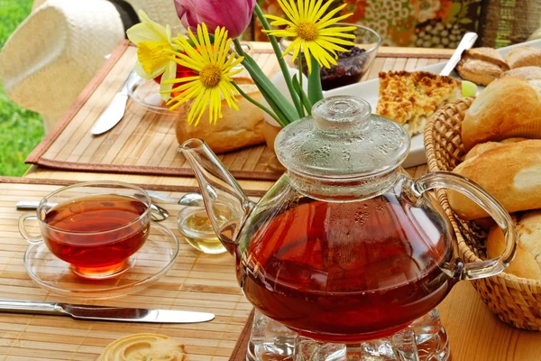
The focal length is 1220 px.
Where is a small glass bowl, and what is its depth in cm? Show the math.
Pixel: (348, 61)
Edge pixels: (289, 65), (378, 48)
Size in pixels = √((378 - 289)² + (65 - 48)²) = 91 px
Real size ≈ 10.5 cm
Depth = focal length · real size / size in pixels = 1220 · 10.5 / 91 = 140.8 cm
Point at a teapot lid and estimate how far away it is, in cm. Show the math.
Pixel: (342, 141)
Edge pixels: (275, 143), (408, 139)
Size in pixels = √((408 - 275)² + (143 - 139)²) = 133 px
Real size ≈ 9.5 cm
Depth = focal length · real size / size in pixels = 1220 · 9.5 / 133 = 87.1 cm
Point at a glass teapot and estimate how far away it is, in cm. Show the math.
Pixel: (343, 226)
Edge pixels: (199, 183), (502, 270)
Size in pixels = √((502 - 199)² + (270 - 183)²) = 315 px
Real size ≈ 22.6 cm
Depth = focal length · real size / size in pixels = 1220 · 22.6 / 315 = 87.5 cm
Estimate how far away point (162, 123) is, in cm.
139.4
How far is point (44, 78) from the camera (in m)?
1.80
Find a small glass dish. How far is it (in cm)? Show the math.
Pixel: (104, 288)
Edge pixels: (32, 277), (176, 257)
Size in pixels = √((176 - 32)² + (277 - 257)²) = 145 px
Real size ≈ 13.1 cm
Depth = focal length · real size / size in pixels = 1220 · 13.1 / 145 = 110.2 cm
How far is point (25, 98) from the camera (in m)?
1.84
